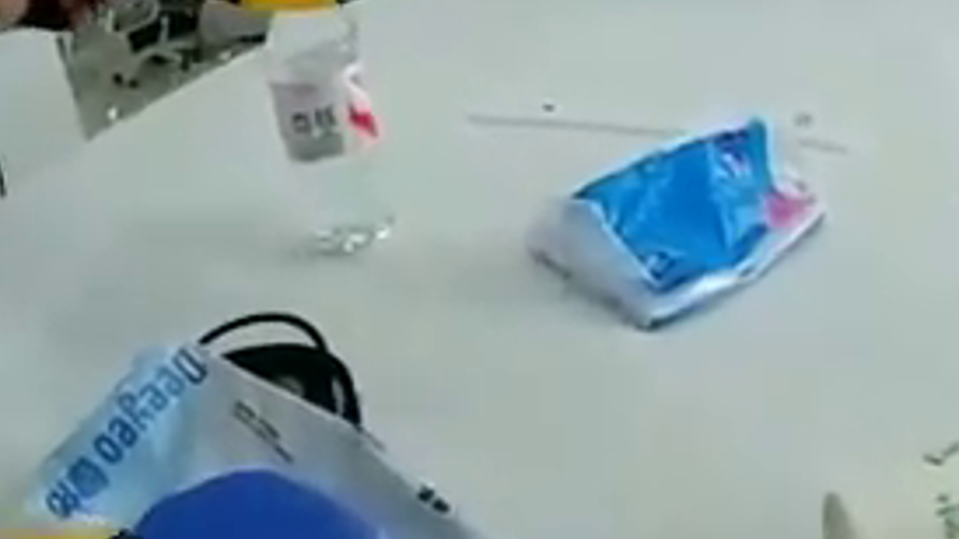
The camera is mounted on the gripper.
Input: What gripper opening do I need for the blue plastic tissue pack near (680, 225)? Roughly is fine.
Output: 8cm
